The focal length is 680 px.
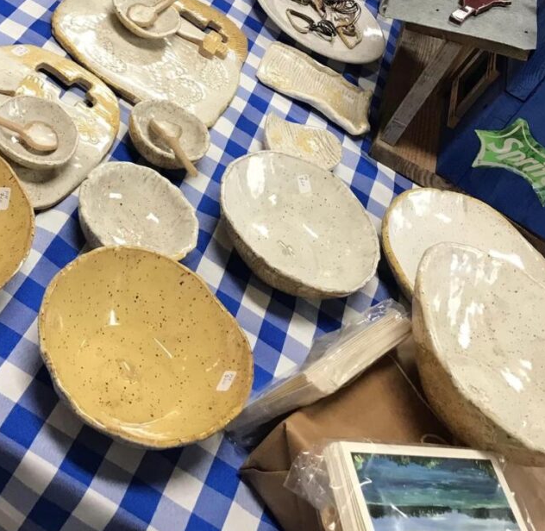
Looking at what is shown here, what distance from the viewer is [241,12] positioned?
1.55 meters

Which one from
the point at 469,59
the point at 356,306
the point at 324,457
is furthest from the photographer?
the point at 469,59

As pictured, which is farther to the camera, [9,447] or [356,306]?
[356,306]

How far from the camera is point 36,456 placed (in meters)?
0.77

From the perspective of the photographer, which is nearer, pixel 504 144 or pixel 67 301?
pixel 67 301

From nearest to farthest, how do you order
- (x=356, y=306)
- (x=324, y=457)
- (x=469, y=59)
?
(x=324, y=457) < (x=356, y=306) < (x=469, y=59)

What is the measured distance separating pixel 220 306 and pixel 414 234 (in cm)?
48

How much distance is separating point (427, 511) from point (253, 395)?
27cm

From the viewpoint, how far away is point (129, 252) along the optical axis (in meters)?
0.90

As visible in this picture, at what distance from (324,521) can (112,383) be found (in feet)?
1.01

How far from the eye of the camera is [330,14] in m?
1.64

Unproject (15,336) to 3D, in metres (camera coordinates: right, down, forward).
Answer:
(-0.32, 0.09, 0.85)

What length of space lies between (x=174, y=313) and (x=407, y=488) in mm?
366

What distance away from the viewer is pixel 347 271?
113 centimetres

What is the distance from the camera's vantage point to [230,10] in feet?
5.04

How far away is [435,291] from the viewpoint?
941mm

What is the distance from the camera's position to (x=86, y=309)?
2.87 ft

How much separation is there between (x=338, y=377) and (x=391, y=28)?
1296 millimetres

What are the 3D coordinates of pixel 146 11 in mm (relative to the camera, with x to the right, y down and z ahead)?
(-251, -505, 1325)

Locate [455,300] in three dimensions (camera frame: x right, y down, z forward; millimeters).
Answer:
(250, 47, 966)

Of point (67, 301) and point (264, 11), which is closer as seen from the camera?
point (67, 301)

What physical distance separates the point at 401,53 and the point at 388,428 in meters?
1.07

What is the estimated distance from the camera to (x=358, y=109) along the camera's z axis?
149 cm
